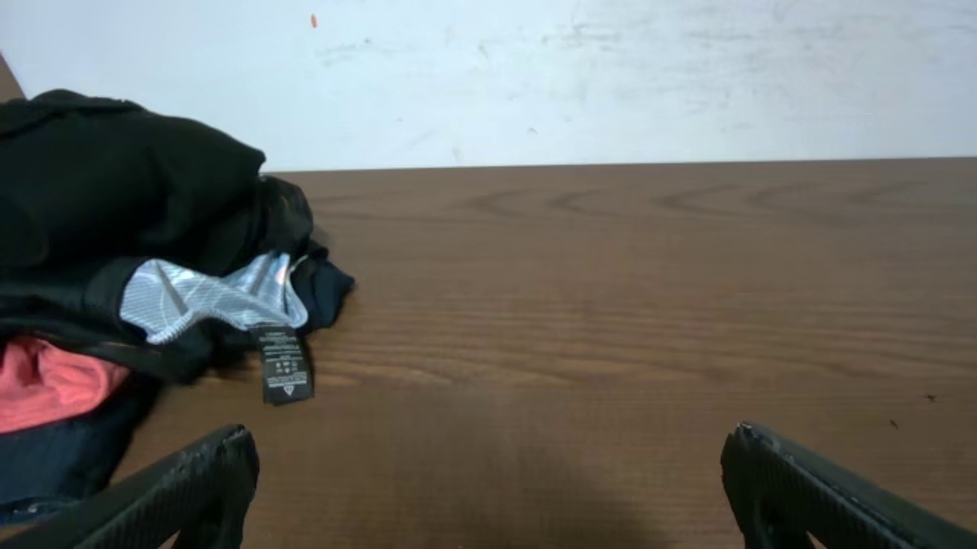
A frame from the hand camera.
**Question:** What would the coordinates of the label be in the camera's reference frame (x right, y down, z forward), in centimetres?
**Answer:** (-12.6, 6.1, 30.1)

